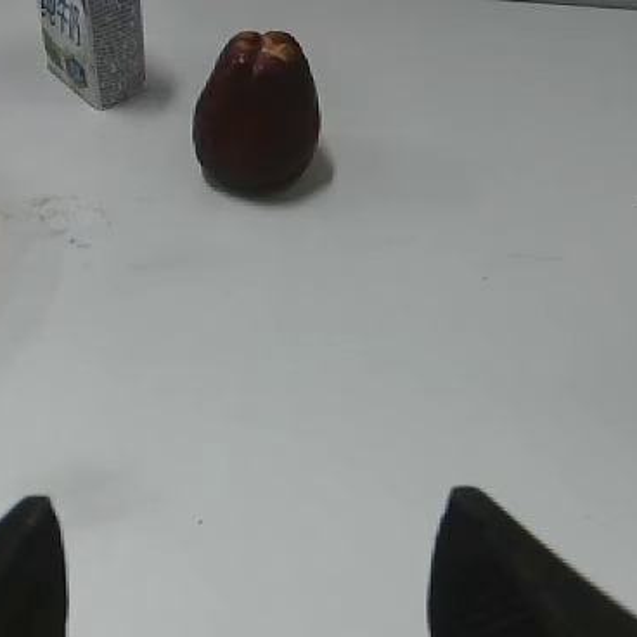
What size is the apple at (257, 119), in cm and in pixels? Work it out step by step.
True size ≈ 8.6 cm
Edges: (257, 33), (257, 193)
Size in the image = 193 − 33 = 160 px
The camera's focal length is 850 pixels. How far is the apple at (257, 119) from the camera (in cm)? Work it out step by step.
Distance from the camera = focal length × true size ÷ size in the image = 850 × 8.6 ÷ 160 = 45.7 cm
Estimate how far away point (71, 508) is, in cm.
39.1
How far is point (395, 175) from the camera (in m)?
0.521
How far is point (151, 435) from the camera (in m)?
0.416
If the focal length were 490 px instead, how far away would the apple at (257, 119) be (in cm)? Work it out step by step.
Distance from the camera = focal length × true size ÷ size in the image = 490 × 8.6 ÷ 160 = 26.3 cm
